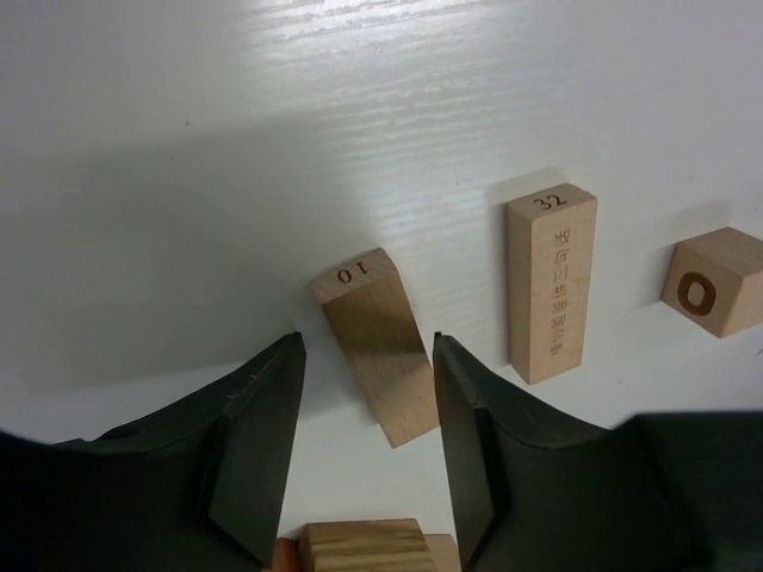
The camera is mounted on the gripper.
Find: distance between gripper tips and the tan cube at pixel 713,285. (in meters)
approximately 0.139 m
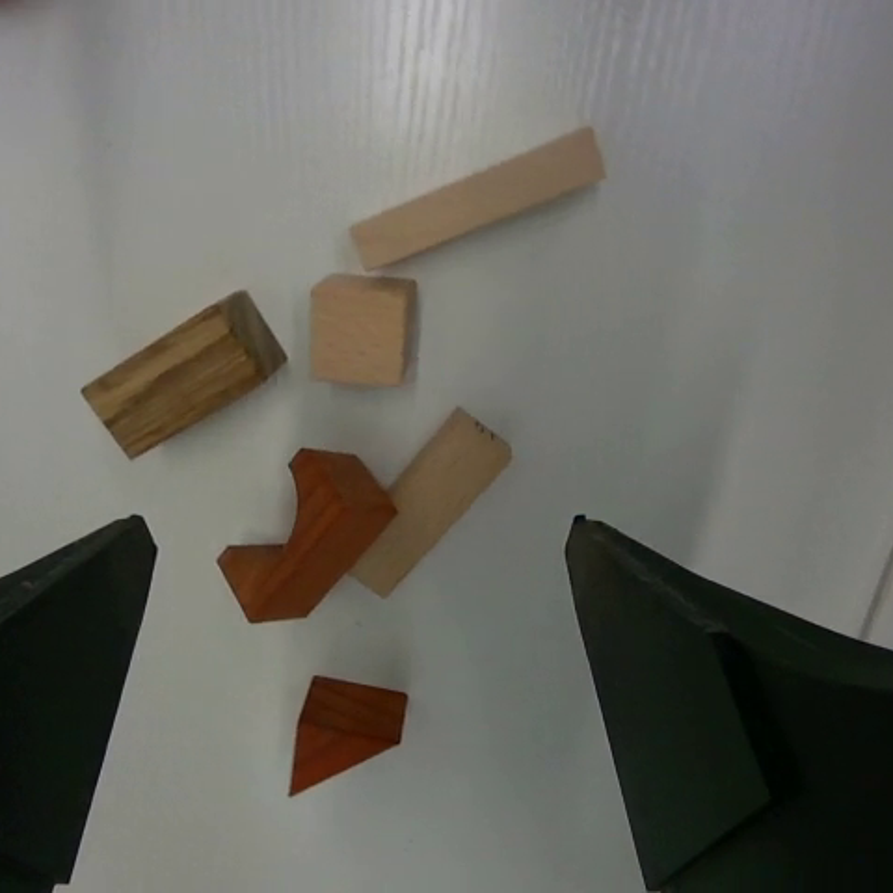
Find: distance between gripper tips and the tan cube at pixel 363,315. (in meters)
approximately 0.093 m
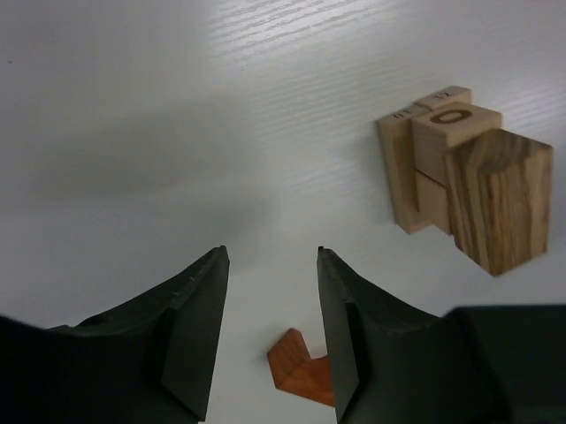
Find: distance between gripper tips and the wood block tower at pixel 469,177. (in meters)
approximately 0.092 m
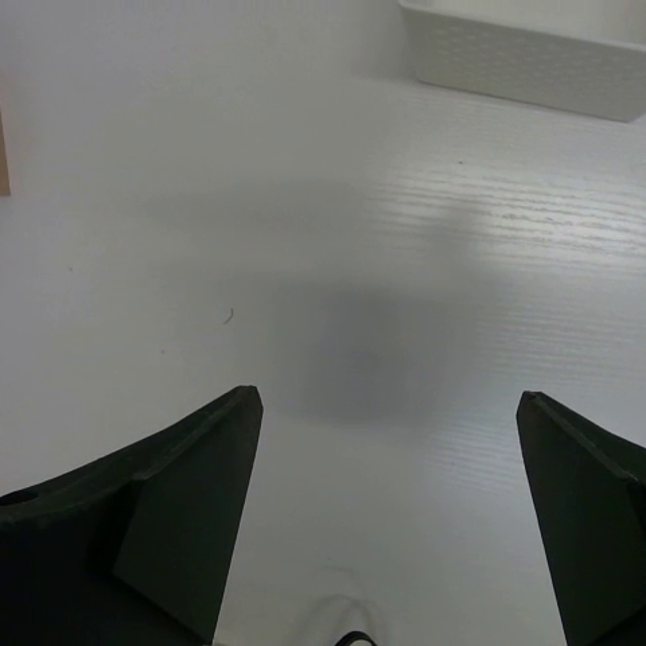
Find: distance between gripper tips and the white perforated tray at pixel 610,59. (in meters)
approximately 0.156 m
